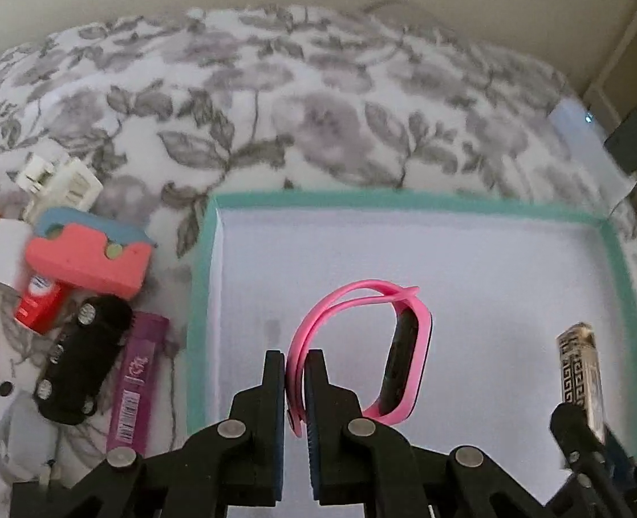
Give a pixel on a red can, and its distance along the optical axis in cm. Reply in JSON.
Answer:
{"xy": [40, 300], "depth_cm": 14.9}

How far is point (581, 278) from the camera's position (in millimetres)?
212

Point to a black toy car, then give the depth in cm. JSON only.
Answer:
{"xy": [81, 361], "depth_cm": 13.5}

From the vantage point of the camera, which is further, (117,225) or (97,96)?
(97,96)

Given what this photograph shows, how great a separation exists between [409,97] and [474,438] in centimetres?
25.5

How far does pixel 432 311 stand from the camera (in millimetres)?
188

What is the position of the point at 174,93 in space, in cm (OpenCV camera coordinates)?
(-11.2, -13.3, 24.1)

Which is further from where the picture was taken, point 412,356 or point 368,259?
point 368,259

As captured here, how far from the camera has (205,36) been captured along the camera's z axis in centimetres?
28.4

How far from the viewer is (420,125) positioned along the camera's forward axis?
253 mm

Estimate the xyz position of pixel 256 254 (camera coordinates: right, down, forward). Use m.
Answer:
(-0.034, -0.002, 0.190)

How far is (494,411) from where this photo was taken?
16.7 centimetres

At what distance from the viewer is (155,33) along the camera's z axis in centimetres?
28.6

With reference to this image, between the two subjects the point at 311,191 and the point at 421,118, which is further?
the point at 421,118

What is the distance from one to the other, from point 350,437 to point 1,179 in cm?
31.1

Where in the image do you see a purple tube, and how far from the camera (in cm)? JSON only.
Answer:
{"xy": [136, 381], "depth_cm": 14.7}

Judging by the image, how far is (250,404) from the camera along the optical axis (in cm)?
8.7

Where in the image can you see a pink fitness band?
(398,352)

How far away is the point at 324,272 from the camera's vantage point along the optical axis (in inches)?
7.48

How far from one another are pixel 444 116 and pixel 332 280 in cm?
18.0

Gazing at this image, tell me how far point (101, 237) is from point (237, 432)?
13.9cm
